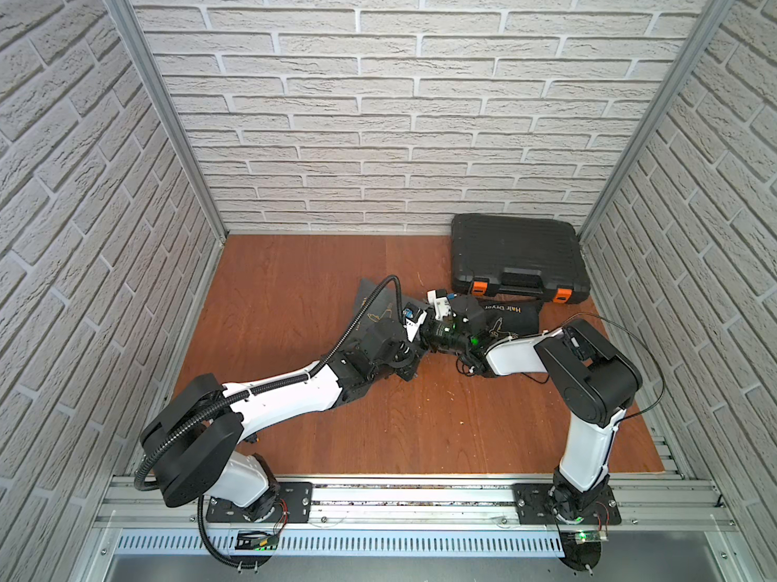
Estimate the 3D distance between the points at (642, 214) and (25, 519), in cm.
139.8
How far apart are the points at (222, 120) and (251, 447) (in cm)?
79.4
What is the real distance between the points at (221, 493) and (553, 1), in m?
1.06
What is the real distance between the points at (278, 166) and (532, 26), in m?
0.71
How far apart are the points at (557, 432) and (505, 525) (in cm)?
23.0
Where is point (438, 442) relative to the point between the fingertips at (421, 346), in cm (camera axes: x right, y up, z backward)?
3.6, -21.0, 0.5
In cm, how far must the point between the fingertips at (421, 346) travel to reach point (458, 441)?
22.3
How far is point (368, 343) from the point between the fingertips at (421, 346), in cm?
23.3
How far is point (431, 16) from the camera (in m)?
0.79
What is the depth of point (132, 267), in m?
0.83
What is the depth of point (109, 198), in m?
0.75
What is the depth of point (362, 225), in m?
1.24
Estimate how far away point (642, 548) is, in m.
0.72
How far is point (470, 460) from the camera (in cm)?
81.0
